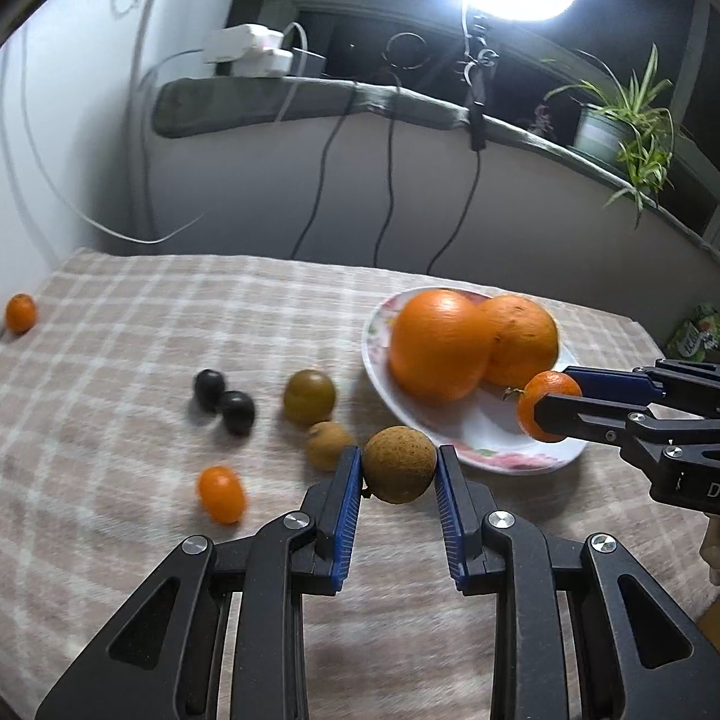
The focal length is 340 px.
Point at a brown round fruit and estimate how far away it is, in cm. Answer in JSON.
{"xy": [400, 456], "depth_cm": 10.6}
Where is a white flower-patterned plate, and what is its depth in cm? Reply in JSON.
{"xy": [481, 426], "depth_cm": 22.5}
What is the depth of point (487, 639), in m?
0.13
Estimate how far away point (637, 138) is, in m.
0.31
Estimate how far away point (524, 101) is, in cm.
84.6
